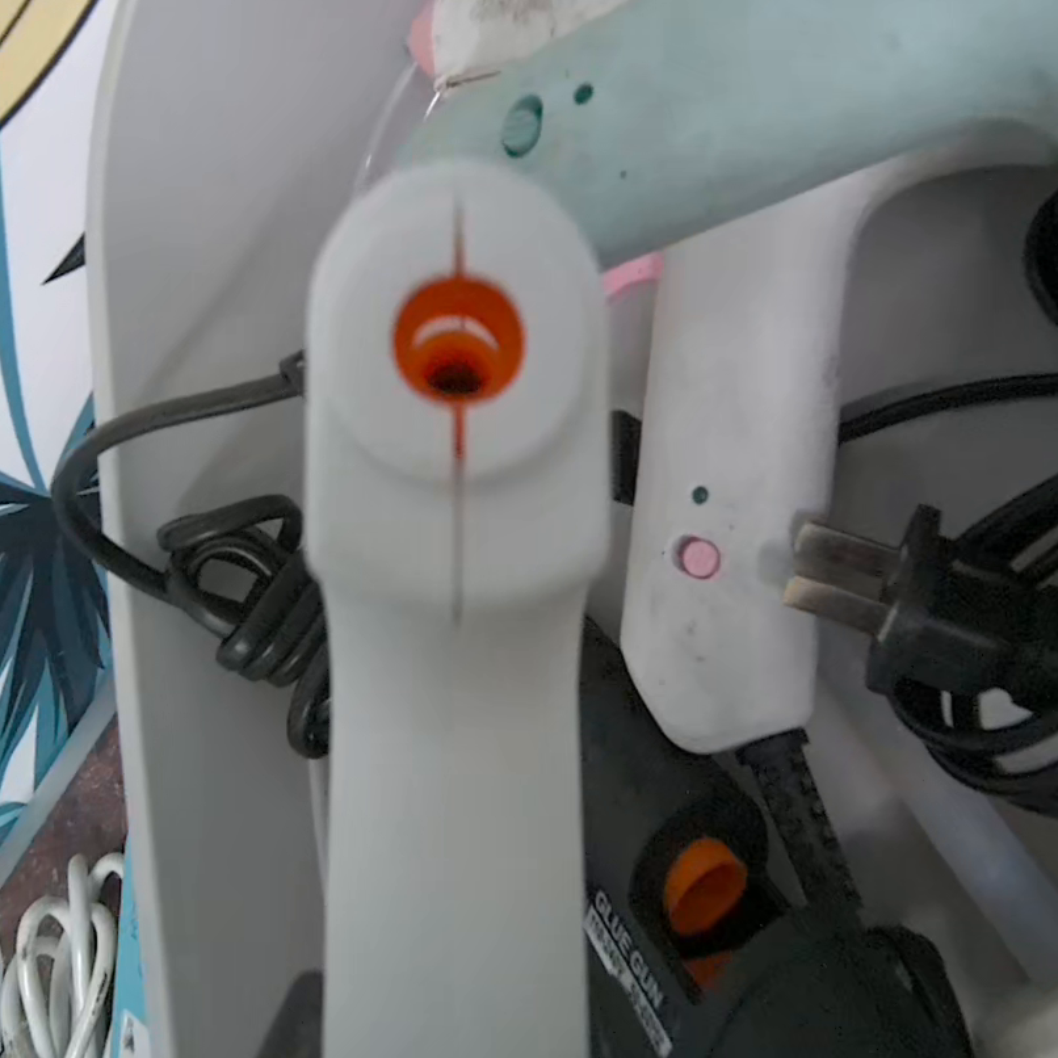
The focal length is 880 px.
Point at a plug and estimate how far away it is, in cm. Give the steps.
Position in the image: (966, 629)
Edges: (881, 692), (963, 561)
Apparent size = sqrt((963 - 881)^2 + (692 - 561)^2) = 155 px
Physical size ≈ 2.2 cm
Distance = focal length * physical size / apparent size = 880 * 2.2 / 155 = 12.5 cm
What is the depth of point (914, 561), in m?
0.133
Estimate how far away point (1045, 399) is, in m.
0.155
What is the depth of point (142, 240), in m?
0.228
